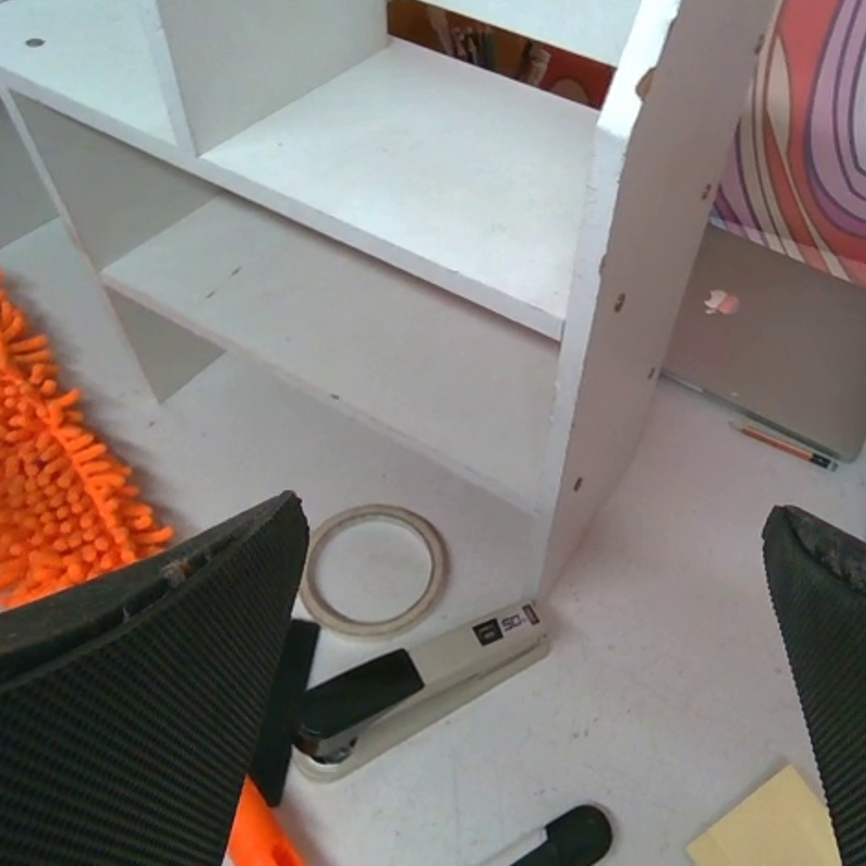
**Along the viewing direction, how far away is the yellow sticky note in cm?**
Approx. 38.9 cm

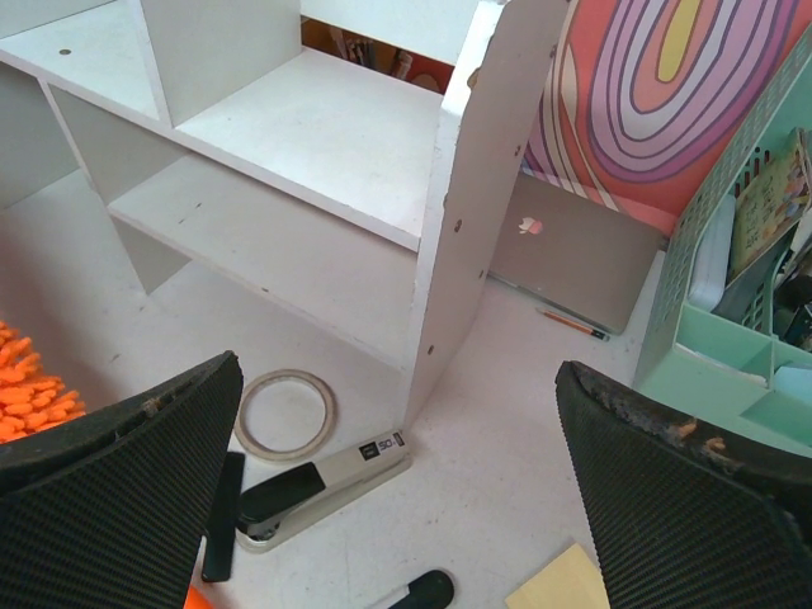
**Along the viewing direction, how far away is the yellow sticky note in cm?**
Approx. 39.0 cm

